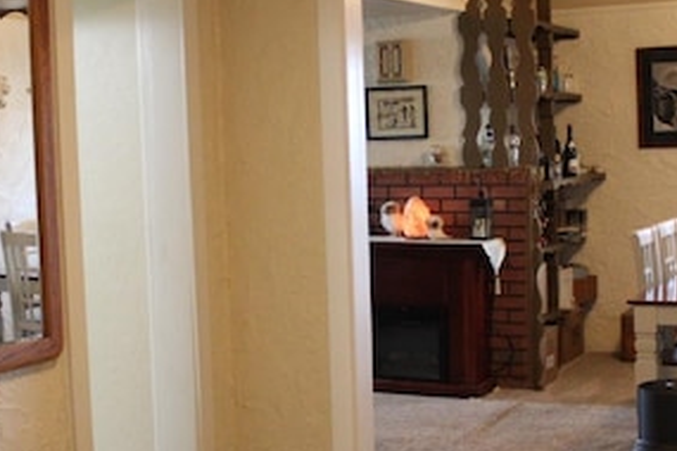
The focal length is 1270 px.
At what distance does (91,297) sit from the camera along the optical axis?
4838mm

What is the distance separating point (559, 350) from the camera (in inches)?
303

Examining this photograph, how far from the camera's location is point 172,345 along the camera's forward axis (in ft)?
15.4

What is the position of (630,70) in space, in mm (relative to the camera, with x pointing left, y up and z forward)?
(-1877, 999, 8197)

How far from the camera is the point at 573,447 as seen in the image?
5743 mm

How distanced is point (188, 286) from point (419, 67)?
3341 mm

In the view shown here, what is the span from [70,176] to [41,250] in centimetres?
27

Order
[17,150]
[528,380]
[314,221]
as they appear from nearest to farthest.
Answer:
[17,150], [314,221], [528,380]

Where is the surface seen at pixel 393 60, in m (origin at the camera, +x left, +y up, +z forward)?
(-0.33, 0.99, 7.62)

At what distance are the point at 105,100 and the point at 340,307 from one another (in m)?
1.17

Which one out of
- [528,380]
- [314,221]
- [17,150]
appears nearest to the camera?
[17,150]

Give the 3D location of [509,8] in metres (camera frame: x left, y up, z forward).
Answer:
(-0.98, 1.24, 7.31)

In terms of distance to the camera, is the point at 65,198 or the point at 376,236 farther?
the point at 376,236

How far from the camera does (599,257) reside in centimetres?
834

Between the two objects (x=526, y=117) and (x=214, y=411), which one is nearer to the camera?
(x=214, y=411)

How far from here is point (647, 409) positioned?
4.21 m

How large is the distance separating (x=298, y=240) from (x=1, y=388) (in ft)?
4.34

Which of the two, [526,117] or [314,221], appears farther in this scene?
[526,117]

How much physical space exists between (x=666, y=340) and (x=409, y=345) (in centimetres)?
166

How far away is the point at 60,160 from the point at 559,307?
14.5 ft

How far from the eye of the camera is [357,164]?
15.3ft

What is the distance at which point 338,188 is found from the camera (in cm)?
460

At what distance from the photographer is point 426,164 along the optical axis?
24.6 feet
